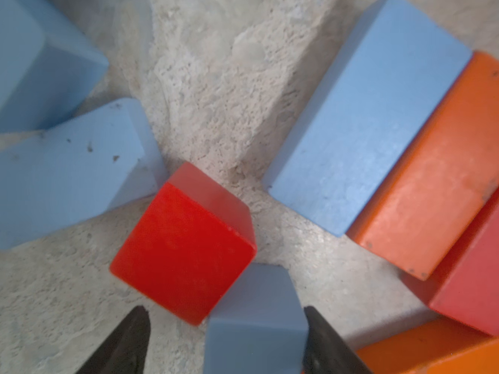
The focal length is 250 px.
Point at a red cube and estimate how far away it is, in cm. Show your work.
Location: (187, 244)
Edges: (144, 213), (236, 279)
Span in pixels = sqrt((236 - 144)^2 + (279 - 213)^2) = 113 px
Physical span: about 2.8 cm
Distance from the camera = focal length * physical span / span in pixels = 250 * 2.8 / 113 = 6.2 cm
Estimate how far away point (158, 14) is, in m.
0.078
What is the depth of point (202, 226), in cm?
6.3
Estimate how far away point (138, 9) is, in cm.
7.8
